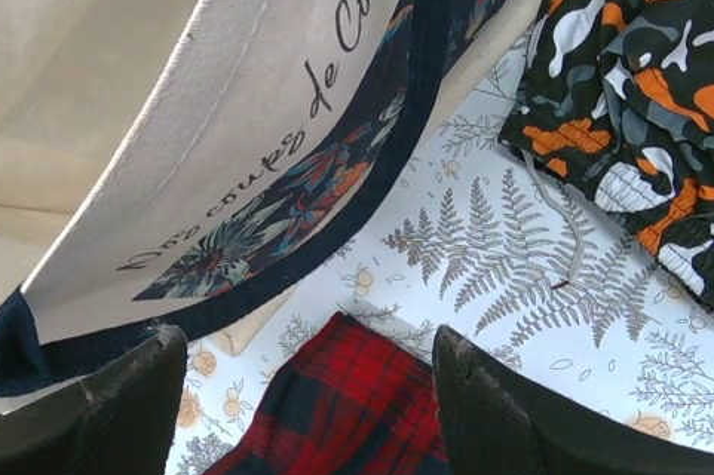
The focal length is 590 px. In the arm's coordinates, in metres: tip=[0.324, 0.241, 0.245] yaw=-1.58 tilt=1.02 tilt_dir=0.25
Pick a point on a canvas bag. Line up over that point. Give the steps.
Canvas bag: at (17, 34)
Going straight down, the gripper lands at: (457, 325)
Gap right in the picture ≈ -0.179 m
Gap up in the picture ≈ 0.142 m
Picture right, in the arm's axes = (cos(yaw), sin(yaw)) = (cos(-1.58), sin(-1.58)) = (-0.009, -1.000)
Picture up, in the arm's axes = (-sin(yaw), cos(yaw)) = (1.000, -0.009)
Move = gap right × picture right + gap up × picture up = -0.179 × (-0.009, -1.000) + 0.142 × (1.000, -0.009) = (0.144, 0.178) m
Target = tip + move = (0.324, 0.241) + (0.144, 0.178) = (0.468, 0.419) m
Distance to move = √(0.144² + 0.178²) = 0.229 m
Lined up before moving (within 0.02 m)? 0.229 ≥ 0.02, so no
